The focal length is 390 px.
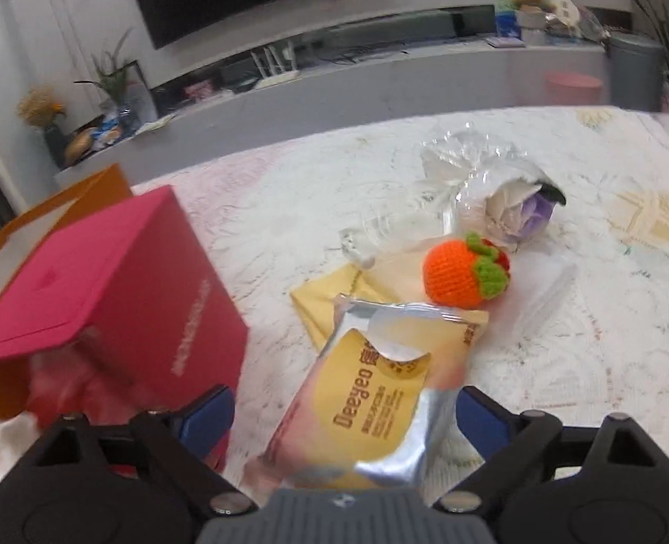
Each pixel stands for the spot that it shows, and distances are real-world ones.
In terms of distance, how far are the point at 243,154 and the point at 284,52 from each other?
54.02 inches

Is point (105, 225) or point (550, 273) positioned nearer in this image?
point (105, 225)

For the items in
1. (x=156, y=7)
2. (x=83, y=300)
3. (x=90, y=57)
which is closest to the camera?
(x=83, y=300)

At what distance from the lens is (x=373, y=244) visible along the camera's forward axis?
0.311 metres

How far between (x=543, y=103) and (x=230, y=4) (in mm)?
1454

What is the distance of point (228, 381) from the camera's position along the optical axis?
0.743 feet

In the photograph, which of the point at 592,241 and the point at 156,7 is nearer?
the point at 592,241

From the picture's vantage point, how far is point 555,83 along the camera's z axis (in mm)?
1078

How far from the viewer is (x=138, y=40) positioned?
1662mm

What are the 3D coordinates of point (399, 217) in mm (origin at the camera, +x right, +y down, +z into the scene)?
(56, -47, 333)

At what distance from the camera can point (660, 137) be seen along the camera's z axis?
350 mm

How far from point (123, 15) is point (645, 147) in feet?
7.579

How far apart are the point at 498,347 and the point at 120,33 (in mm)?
2354

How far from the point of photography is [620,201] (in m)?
0.278

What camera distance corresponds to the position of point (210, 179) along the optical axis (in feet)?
1.743

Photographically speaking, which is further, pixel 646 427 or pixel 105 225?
pixel 105 225

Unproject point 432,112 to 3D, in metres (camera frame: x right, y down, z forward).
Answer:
(0.412, -0.686, 1.543)

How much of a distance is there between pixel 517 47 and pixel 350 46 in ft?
2.525

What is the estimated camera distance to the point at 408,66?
1.423 metres

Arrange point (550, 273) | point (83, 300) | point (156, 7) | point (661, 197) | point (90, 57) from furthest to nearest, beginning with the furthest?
point (90, 57)
point (156, 7)
point (661, 197)
point (550, 273)
point (83, 300)

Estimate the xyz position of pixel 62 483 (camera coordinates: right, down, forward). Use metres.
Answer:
(-0.052, 0.038, 0.052)

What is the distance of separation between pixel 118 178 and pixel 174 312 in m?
0.197

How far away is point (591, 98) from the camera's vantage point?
103.4cm
